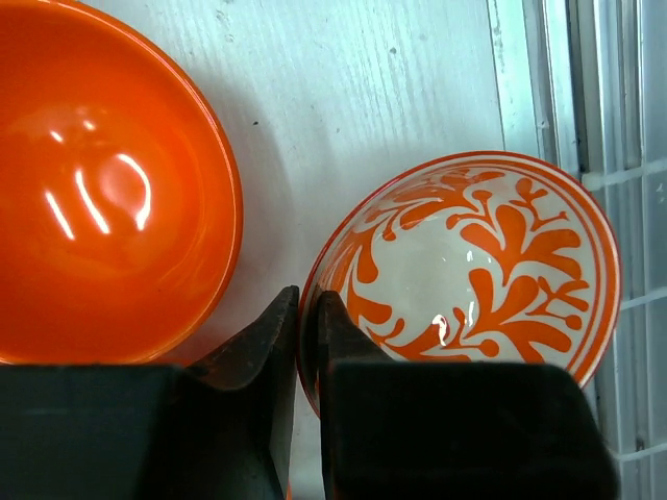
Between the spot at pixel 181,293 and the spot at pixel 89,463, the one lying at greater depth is the spot at pixel 181,293.
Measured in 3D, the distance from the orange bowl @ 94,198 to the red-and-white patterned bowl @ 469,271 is 6.0 inches.
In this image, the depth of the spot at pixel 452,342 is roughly 7.0 inches.
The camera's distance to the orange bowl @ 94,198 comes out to 6.0 inches.
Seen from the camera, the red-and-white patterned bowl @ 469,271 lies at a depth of 6.8 inches.
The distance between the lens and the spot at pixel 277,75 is 6.5 inches.
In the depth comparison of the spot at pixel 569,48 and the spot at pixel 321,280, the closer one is the spot at pixel 321,280.
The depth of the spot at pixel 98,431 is 1.2 inches.
